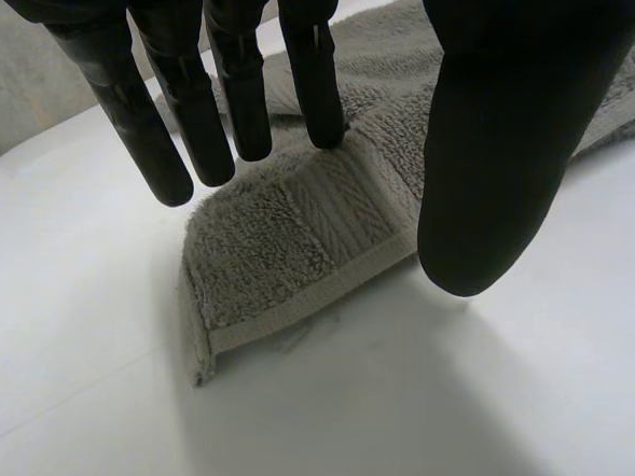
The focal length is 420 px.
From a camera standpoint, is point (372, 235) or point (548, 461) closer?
point (548, 461)

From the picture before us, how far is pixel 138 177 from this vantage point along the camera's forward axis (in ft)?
1.00

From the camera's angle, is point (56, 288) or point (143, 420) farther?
point (56, 288)

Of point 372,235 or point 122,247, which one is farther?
point 122,247

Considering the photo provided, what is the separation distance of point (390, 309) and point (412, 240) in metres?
0.03

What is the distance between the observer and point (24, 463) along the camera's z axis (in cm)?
14.0

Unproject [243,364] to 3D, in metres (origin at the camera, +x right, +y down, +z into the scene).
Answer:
(-0.025, 0.042, 0.139)

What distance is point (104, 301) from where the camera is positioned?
0.20 meters

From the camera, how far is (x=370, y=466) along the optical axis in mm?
102

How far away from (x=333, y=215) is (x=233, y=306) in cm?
4.8

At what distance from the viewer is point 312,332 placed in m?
0.14

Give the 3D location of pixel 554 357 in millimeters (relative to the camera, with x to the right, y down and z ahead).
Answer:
(61, 30, 109)

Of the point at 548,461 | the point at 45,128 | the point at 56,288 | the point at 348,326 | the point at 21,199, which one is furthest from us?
the point at 45,128

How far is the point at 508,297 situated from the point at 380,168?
0.209 feet

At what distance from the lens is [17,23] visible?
0.51 metres

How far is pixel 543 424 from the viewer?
0.322 feet

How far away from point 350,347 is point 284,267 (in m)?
0.04

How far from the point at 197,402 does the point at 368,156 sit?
10.5cm

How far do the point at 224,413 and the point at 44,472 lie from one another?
65mm

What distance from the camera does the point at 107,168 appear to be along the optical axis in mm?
348

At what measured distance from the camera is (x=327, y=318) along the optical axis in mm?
141

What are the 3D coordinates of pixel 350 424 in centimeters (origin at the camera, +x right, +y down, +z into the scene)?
(0.9, 5.0, 11.2)

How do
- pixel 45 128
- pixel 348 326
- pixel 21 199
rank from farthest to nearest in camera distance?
pixel 45 128, pixel 21 199, pixel 348 326
